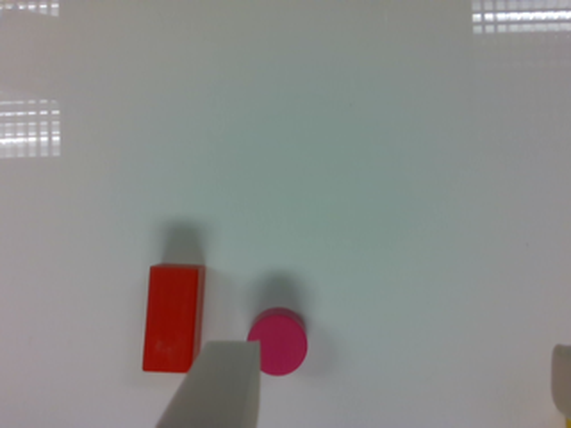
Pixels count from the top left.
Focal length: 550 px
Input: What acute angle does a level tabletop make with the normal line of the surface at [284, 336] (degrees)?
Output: approx. 88°
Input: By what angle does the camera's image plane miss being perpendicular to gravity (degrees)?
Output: approx. 2°
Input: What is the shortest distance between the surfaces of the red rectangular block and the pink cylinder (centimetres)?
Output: approx. 2.9 cm
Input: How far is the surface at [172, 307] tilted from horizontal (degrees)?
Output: approx. 1°
